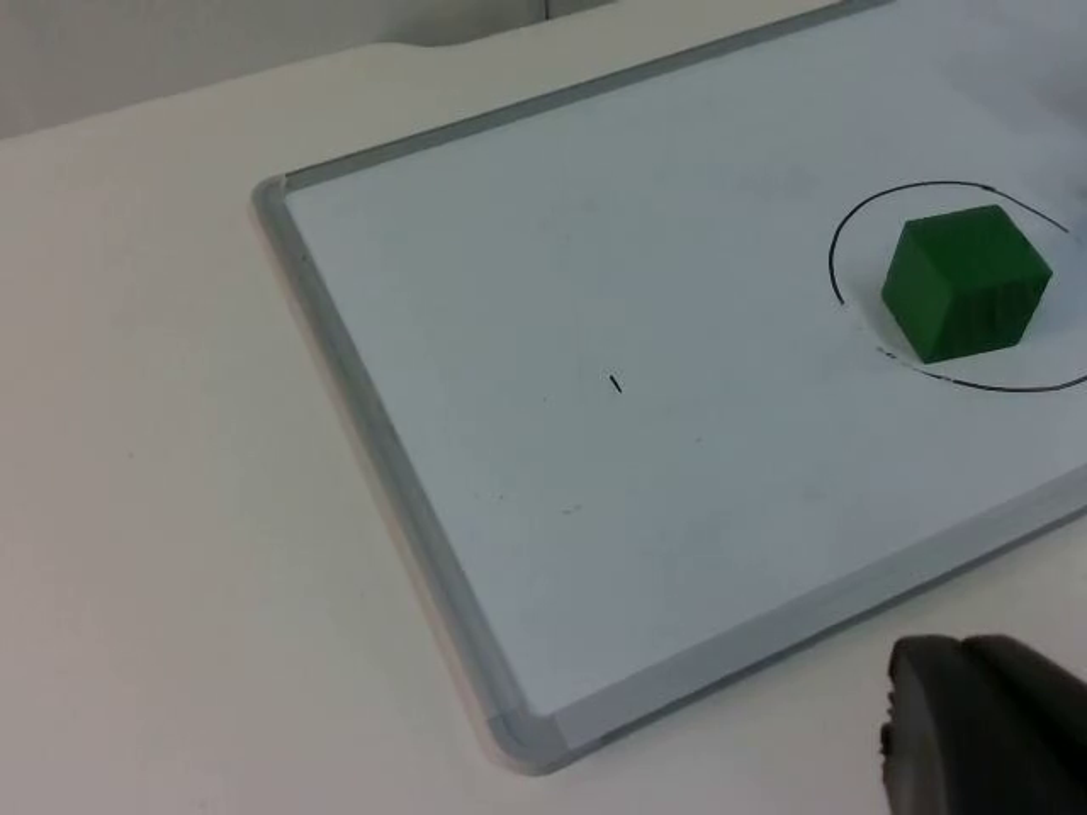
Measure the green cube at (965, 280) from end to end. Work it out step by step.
Actual span ~ 6.9 cm
Edge pixels: (952, 212), (980, 352)
Span in pixels = sqrt((980 - 952)**2 + (352 - 212)**2) = 143 px
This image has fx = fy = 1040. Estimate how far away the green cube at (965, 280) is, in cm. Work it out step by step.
Depth = focal length * actual span / span in pixels = 1040 * 6.9 / 143 = 50.2 cm
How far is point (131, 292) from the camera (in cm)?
57.1
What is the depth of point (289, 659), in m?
0.424
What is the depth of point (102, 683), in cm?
42.0
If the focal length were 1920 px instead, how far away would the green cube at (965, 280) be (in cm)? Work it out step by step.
Depth = focal length * actual span / span in pixels = 1920 * 6.9 / 143 = 92.6 cm
